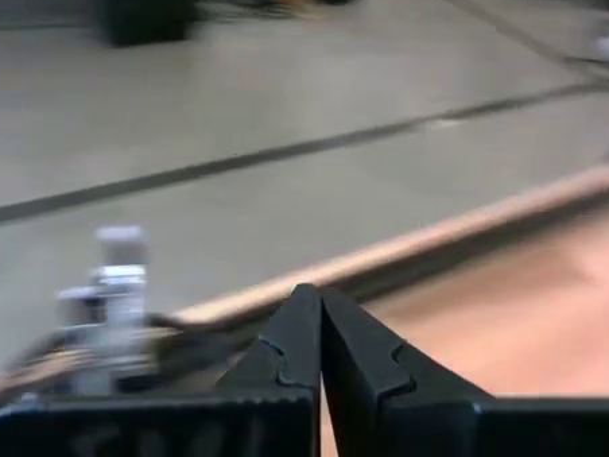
| the point at (381, 76) or the point at (407, 154) farther away | The point at (381, 76) |
| the point at (575, 96) vs the point at (43, 39) nearer | The point at (43, 39) |
| the point at (559, 18) distance from viewpoint | 3.2 m |
| camera-to-point at (457, 227) distance | 0.3 m |
| estimated depth of the point at (383, 143) | 1.9 m |
